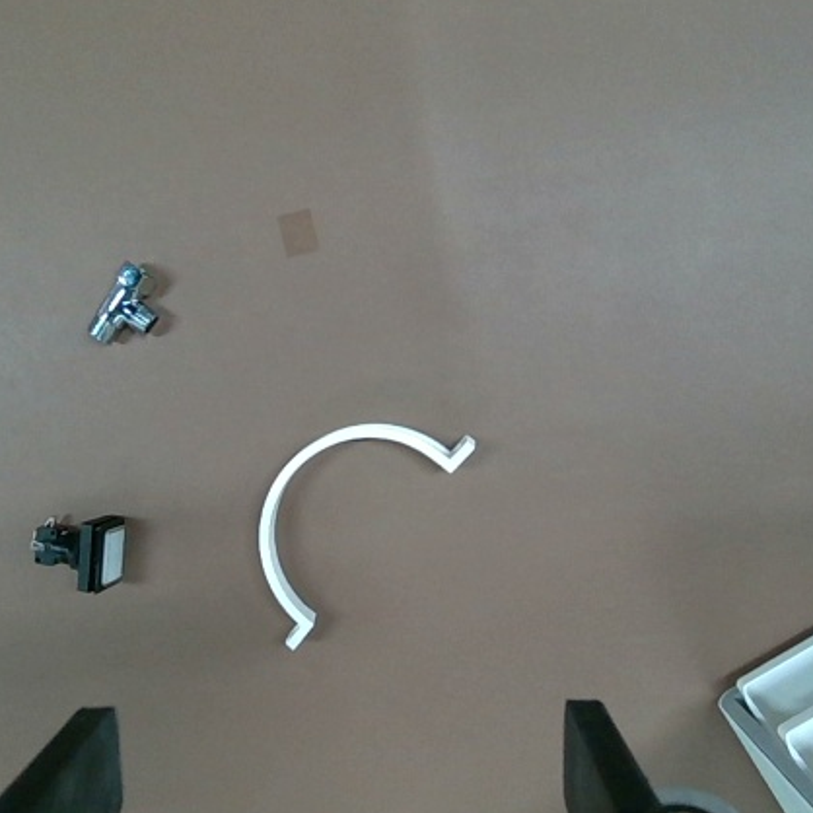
> Tell me how far into the scene the white curved strip at pixel (271, 524) sits, measured from the camera.
53.9 cm
> Which side would I find the white curved strip at pixel (271, 524) on relative to my fingers, left or right?
left
